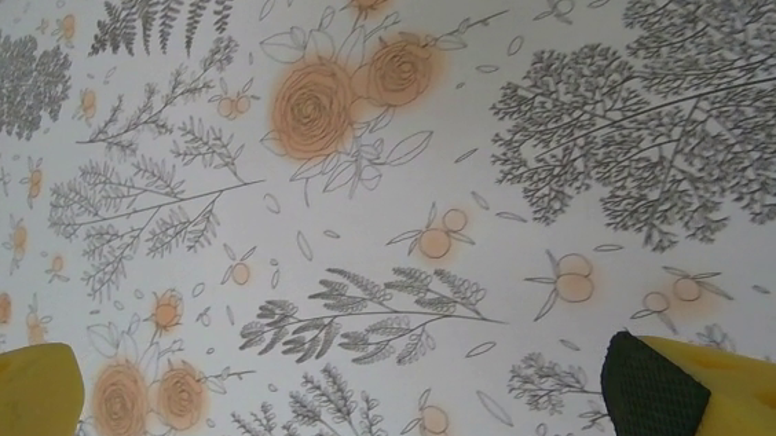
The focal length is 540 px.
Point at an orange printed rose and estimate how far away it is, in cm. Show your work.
Pixel: (313, 103)
Edge pixels: (313, 63), (313, 157)
Size in the image = 157 − 63 = 94 px
Actual size ≈ 4.1 cm
Distance from the camera = focal length × actual size / size in the image = 540 × 4.1 / 94 = 23.6 cm
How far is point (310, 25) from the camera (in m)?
0.236
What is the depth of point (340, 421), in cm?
20.1
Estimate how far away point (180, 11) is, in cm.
28.0
